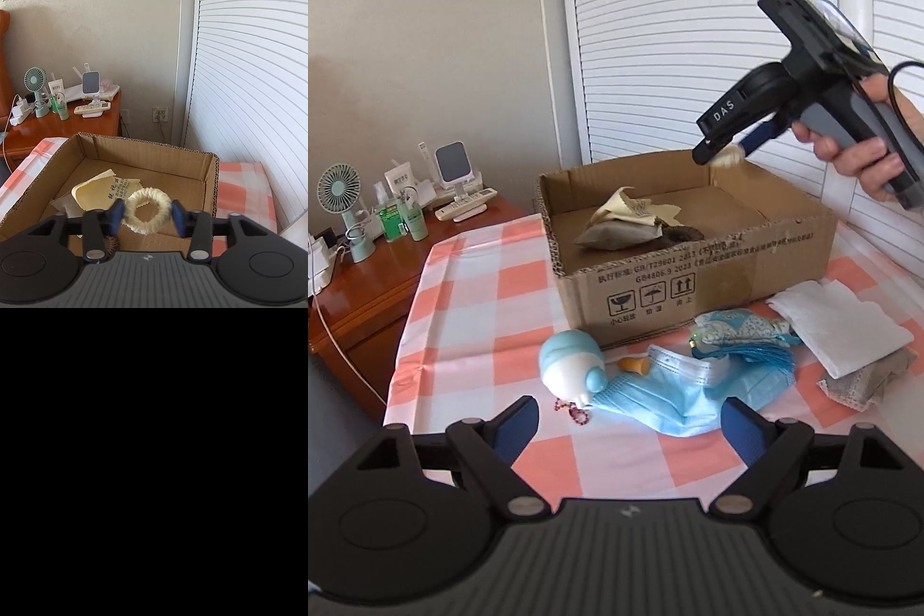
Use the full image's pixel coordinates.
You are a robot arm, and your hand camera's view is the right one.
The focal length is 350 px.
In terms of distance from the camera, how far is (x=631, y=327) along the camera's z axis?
0.274m

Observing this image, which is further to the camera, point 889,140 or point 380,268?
point 380,268

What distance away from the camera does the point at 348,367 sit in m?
0.476

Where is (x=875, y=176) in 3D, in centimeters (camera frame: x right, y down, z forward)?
(18.0, -9.4, 18.6)

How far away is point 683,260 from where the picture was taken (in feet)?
0.810

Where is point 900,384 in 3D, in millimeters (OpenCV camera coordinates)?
(229, 60, 212)

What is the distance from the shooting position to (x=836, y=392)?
0.699 feet

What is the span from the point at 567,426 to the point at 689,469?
0.287ft

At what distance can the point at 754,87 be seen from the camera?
0.190 meters

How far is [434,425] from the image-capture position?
0.235 m

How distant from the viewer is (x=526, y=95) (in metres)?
0.841

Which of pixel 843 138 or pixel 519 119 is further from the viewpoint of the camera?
pixel 519 119

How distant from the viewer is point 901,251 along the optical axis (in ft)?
1.239

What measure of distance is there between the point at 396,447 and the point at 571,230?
358 mm

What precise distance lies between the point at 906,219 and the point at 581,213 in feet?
1.481

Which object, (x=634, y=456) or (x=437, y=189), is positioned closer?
(x=634, y=456)

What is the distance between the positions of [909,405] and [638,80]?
0.794 meters
